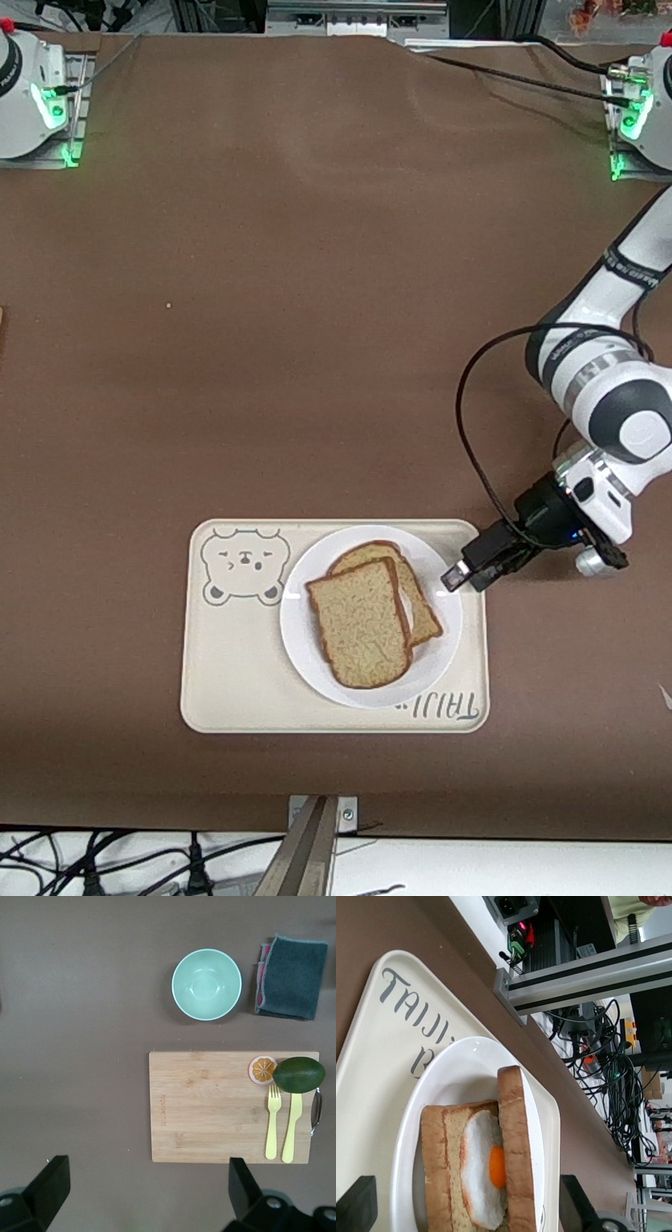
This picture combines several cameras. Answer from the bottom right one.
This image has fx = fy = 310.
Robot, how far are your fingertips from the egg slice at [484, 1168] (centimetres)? 7.3 centimetres
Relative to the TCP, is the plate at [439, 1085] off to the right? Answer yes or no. No
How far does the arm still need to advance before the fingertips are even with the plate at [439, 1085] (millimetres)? 74 millimetres
